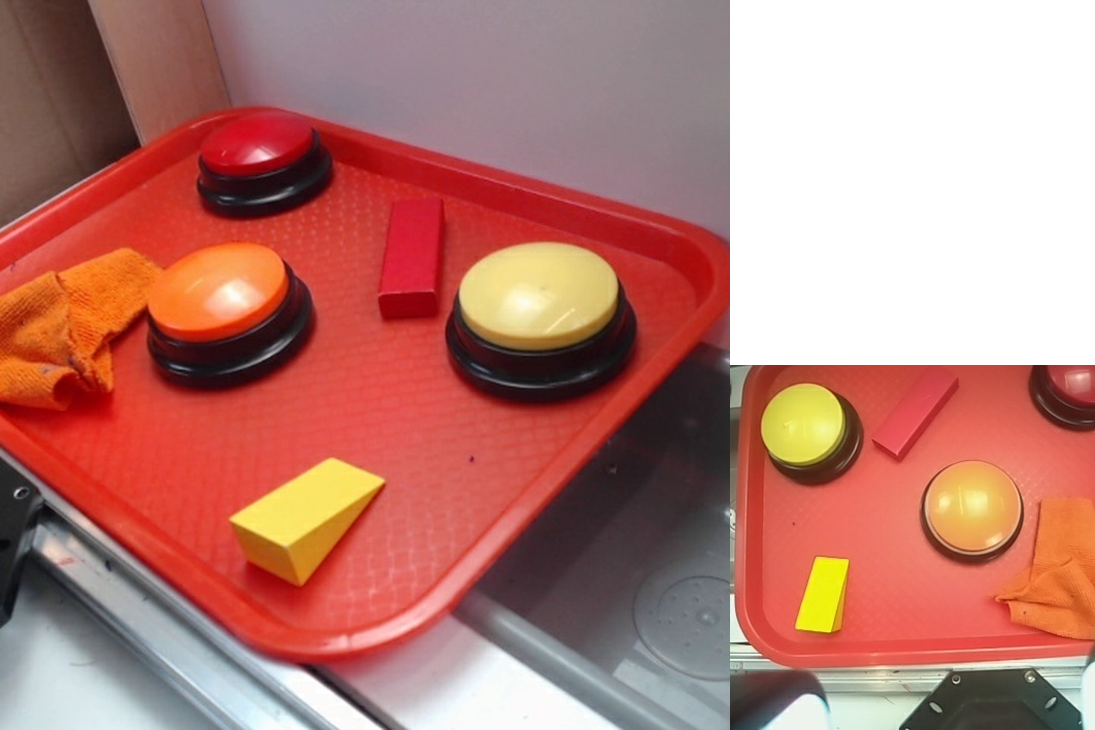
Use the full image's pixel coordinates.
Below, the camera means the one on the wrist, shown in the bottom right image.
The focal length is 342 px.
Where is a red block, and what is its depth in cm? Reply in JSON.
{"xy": [915, 412], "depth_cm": 29.2}
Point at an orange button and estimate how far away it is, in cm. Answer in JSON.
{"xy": [972, 505], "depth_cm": 27.6}
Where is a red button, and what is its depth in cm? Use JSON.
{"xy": [1084, 370], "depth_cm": 27.8}
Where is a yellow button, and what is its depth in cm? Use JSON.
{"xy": [805, 424], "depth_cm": 27.1}
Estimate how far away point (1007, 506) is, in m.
0.279
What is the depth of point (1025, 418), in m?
0.308
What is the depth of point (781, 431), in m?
0.271
